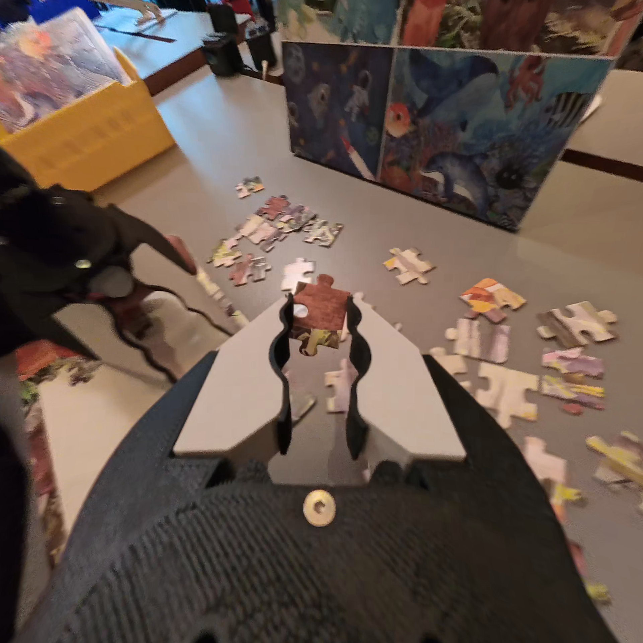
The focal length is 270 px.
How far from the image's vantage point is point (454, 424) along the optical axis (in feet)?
0.23

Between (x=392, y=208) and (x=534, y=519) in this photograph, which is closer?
(x=534, y=519)

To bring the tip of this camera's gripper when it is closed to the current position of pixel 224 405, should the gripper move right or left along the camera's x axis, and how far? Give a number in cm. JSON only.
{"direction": "left", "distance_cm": 2.7}

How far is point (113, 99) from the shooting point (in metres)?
0.39

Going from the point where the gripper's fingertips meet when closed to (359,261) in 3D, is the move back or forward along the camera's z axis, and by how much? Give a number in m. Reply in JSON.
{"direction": "forward", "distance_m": 0.110}

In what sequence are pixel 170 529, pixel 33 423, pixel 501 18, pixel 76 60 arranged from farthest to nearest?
pixel 76 60 → pixel 33 423 → pixel 501 18 → pixel 170 529

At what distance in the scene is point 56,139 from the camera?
0.38 m

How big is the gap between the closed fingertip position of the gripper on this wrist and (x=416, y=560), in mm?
122

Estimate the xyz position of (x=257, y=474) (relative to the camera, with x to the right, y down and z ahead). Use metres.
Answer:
(-0.014, 0.033, 0.058)

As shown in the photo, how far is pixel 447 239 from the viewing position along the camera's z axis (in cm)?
25.2

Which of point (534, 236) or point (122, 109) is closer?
point (534, 236)

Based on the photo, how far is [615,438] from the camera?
0.16 meters

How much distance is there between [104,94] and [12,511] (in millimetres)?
503

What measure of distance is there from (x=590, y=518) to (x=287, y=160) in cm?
44.3

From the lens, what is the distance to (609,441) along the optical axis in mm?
157

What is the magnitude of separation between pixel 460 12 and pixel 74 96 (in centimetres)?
61.3

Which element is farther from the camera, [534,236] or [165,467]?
[534,236]

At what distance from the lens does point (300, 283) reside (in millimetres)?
157

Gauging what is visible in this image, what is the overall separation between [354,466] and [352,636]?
0.502 feet

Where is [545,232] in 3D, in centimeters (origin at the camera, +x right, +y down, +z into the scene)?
(19.3, -7.6, 23.2)

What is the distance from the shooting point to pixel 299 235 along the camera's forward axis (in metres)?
0.30

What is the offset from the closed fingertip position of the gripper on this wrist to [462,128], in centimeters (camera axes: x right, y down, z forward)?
(11.7, -14.6, 7.1)

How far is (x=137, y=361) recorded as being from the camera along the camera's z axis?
0.20m

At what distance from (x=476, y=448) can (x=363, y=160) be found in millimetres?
320

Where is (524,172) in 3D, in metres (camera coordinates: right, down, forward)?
(0.158, -0.116, 0.210)

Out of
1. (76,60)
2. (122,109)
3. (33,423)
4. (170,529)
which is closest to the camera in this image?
(170,529)

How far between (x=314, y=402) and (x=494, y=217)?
0.23m
